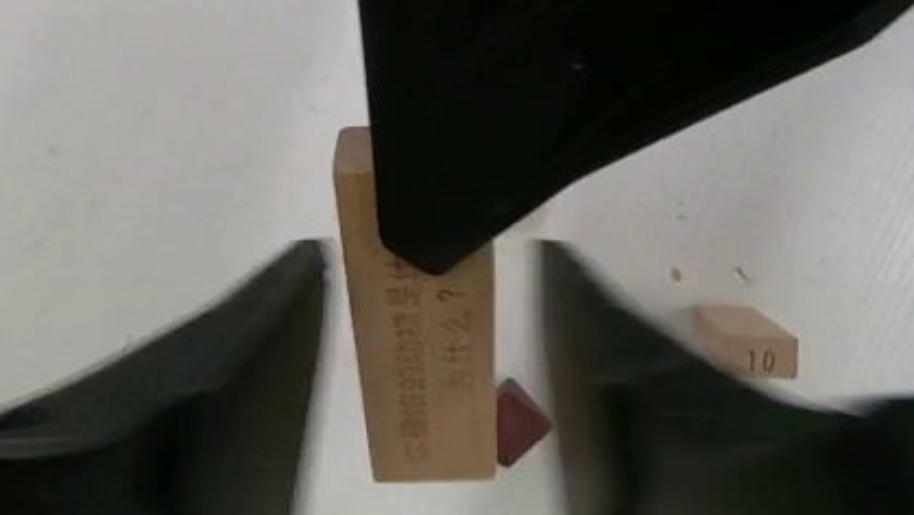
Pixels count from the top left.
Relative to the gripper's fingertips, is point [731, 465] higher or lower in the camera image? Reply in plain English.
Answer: In the camera image, point [731, 465] appears lower than the gripper's fingertips.
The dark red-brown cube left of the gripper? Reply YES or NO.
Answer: NO.
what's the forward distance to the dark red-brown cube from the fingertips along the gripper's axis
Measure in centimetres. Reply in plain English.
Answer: About 6.1 cm, forward only.
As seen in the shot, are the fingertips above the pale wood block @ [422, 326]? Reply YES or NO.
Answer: YES.
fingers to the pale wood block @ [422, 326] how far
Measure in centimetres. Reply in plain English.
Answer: 1.4 cm away.
